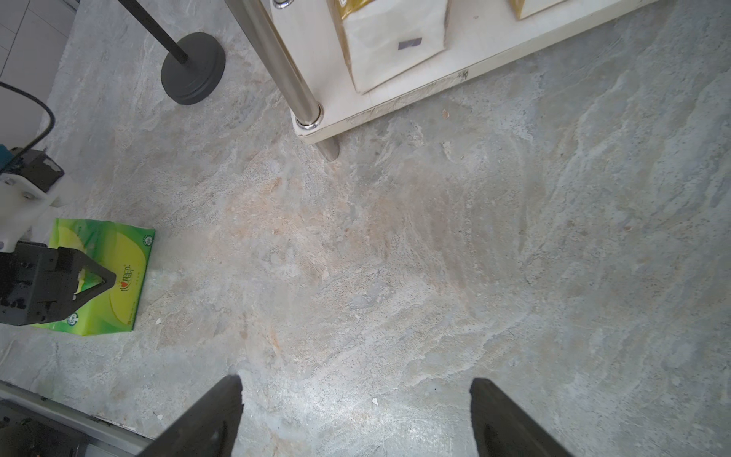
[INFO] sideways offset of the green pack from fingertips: 31.5 cm to the left
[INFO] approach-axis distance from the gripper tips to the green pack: 23.5 cm
